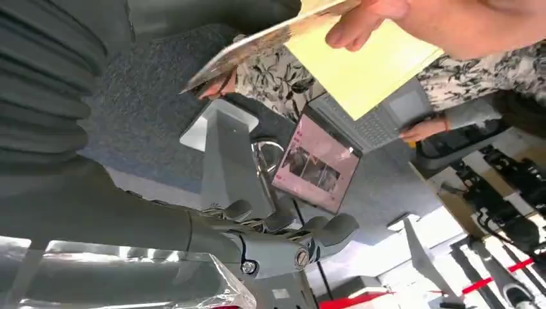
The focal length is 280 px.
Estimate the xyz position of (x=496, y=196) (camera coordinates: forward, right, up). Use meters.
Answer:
(1.428, 1.153, -0.205)

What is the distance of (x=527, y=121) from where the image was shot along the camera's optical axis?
0.64 m

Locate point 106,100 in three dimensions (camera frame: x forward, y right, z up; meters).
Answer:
(1.058, -0.639, 0.213)

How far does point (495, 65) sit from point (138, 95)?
1.12m

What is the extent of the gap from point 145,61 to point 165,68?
0.232ft

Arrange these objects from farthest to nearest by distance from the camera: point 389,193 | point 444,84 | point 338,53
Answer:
1. point 389,193
2. point 444,84
3. point 338,53

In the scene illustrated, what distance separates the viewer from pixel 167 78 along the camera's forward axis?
3.553 ft

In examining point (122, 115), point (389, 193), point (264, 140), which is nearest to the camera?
point (122, 115)

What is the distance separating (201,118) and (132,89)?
0.30 meters

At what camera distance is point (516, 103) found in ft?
2.08

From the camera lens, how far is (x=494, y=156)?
1517mm

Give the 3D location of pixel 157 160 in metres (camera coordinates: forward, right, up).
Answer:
(1.373, -0.574, -0.021)

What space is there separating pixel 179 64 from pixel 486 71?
3.150 feet

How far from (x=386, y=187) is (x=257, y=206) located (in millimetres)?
1709

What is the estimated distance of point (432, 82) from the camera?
0.69 metres

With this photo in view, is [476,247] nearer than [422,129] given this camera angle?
No

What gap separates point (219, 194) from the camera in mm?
1024

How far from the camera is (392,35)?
40.9cm

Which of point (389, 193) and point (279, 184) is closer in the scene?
point (279, 184)

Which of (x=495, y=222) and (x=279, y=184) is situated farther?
(x=495, y=222)

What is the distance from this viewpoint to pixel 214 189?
1.06m

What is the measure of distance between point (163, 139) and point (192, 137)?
0.13m

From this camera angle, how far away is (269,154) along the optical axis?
5.126 feet
